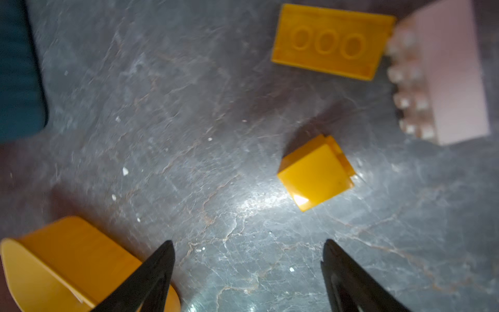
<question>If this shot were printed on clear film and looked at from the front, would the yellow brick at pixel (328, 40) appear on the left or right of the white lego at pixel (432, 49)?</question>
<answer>left</answer>
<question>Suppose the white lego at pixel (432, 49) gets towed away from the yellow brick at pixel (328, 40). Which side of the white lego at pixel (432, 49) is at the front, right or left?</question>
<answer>right</answer>
